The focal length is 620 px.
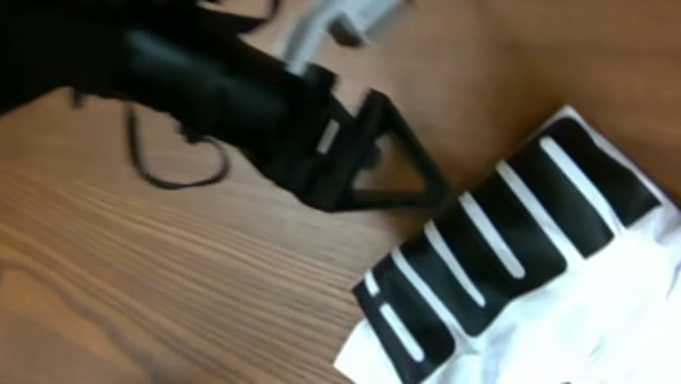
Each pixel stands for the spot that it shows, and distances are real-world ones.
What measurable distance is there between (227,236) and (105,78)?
0.835 ft

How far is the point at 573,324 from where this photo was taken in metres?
0.367

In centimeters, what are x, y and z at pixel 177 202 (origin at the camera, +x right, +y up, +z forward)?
(-14.8, -1.0, 54.8)

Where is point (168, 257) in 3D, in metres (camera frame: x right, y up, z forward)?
(-0.155, -0.059, 0.540)

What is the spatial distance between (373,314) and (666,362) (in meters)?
0.167

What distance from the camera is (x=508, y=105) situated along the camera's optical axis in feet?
1.413

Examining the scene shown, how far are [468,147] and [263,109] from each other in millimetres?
174

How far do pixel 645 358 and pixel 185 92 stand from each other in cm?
28.1

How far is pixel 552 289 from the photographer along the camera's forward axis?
14.75 inches

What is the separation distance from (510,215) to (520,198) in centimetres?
1.2

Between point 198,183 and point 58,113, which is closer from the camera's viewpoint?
point 198,183

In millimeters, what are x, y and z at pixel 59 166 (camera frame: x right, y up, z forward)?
(-305, 28, 640)

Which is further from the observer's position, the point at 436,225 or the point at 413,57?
the point at 413,57

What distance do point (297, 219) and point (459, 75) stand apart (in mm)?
162

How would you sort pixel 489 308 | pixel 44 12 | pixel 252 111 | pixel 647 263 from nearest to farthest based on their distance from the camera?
pixel 44 12 < pixel 252 111 < pixel 647 263 < pixel 489 308

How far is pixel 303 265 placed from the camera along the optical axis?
476 millimetres

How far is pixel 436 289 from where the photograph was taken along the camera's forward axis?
1.313 ft

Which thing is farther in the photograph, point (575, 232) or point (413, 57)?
point (413, 57)

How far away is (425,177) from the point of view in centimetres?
34.0

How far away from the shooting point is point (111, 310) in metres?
0.558

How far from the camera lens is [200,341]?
50.4 cm

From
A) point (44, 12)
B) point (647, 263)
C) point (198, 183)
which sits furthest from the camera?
point (198, 183)

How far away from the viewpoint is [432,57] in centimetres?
46.5
